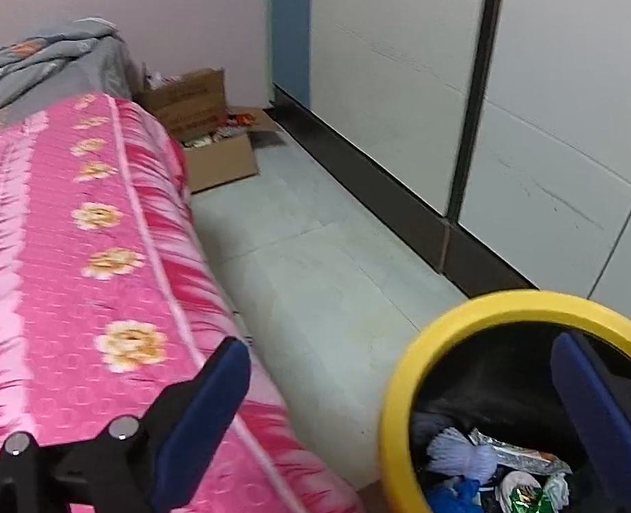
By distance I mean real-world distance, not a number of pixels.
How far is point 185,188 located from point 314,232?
1.978 ft

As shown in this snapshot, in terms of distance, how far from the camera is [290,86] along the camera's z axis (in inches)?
61.61

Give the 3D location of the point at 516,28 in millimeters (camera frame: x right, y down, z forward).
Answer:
(338, -401, 596)

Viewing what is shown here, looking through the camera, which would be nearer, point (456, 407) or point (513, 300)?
point (513, 300)

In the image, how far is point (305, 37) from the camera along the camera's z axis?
131.3 centimetres

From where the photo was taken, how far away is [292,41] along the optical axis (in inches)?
55.19

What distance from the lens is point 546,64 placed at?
0.57 metres

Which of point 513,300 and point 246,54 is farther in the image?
point 246,54

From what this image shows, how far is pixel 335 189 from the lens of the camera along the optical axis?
1.43 m

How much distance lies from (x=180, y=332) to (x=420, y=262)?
940mm

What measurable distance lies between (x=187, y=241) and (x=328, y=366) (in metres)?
0.58

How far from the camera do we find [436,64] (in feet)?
2.67

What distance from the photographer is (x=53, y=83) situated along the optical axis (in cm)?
88.3

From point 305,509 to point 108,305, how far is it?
203 millimetres

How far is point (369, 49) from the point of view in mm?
1012

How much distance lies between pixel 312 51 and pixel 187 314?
1.21m

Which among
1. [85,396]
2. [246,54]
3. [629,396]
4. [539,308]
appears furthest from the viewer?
[246,54]

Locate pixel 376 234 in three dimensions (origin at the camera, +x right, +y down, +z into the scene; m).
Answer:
(0.182, -0.064, 1.252)

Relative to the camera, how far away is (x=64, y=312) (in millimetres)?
287

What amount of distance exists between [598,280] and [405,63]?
2.132 feet

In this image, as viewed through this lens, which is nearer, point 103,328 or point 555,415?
point 103,328

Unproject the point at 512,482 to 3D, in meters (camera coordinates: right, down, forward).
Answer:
(0.213, 0.269, 0.398)

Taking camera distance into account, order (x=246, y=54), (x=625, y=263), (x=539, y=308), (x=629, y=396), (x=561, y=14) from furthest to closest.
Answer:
(x=246, y=54), (x=625, y=263), (x=561, y=14), (x=539, y=308), (x=629, y=396)
